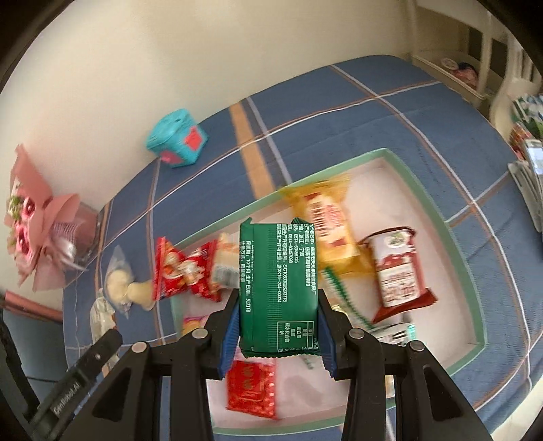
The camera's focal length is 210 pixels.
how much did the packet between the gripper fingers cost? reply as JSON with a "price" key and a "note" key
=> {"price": null, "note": "can't tell the price from the photo"}
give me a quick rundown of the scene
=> A black two-fingered gripper is over a tray of assorted packaged items, with a dark green packet between its fingers. The tray sits on a dark blue surface with checked lines, and a few more items lie outside it, including a teal and red one near the back edge.
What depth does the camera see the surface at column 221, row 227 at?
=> approx. 238 mm
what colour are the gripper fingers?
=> Black
